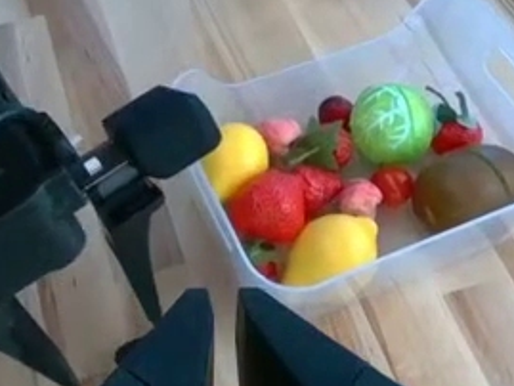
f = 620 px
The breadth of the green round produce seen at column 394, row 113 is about 48 millimeters.
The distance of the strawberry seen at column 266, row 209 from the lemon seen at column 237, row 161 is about 33 millimeters.
